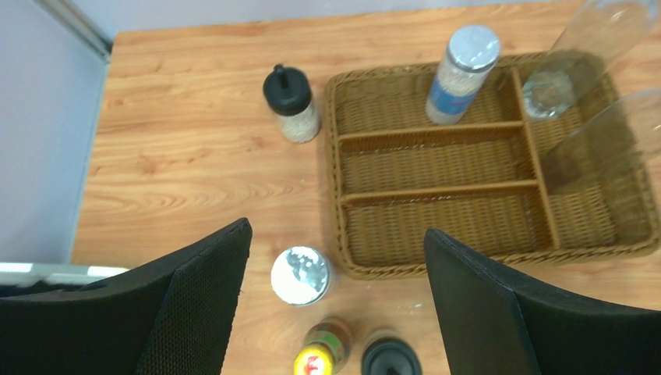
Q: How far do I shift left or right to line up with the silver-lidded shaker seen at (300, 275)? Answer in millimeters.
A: Looks like 36 millimeters to the left.
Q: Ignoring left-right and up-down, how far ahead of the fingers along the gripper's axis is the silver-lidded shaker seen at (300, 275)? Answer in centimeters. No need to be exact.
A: 7 centimeters along the approach axis.
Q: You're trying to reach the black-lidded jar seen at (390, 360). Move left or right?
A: It's right for the black-lidded jar seen at (390, 360).
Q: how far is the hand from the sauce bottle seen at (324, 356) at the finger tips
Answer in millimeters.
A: 167 millimeters.
